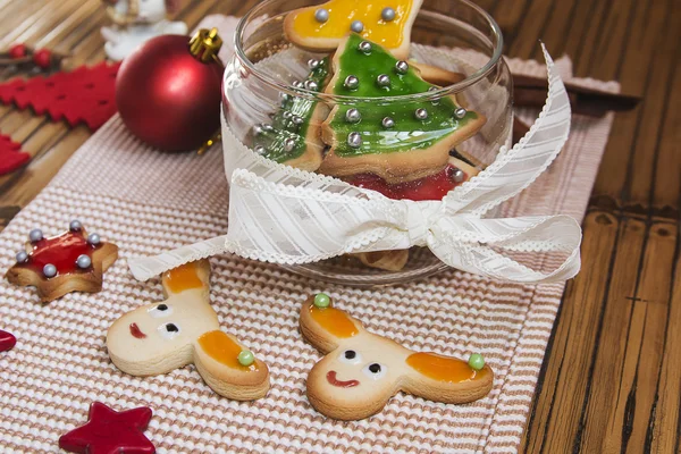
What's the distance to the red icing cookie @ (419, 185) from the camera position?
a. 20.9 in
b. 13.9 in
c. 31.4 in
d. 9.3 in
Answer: a. 20.9 in
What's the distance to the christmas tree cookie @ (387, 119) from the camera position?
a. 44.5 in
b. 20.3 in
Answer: b. 20.3 in
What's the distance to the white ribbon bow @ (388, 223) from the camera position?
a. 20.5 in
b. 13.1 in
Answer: a. 20.5 in
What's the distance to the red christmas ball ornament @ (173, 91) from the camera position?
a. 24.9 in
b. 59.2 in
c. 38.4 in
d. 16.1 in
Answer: a. 24.9 in
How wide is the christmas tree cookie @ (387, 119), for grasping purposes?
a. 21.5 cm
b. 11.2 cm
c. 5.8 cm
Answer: c. 5.8 cm
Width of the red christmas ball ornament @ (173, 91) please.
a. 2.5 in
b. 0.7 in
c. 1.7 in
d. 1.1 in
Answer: a. 2.5 in
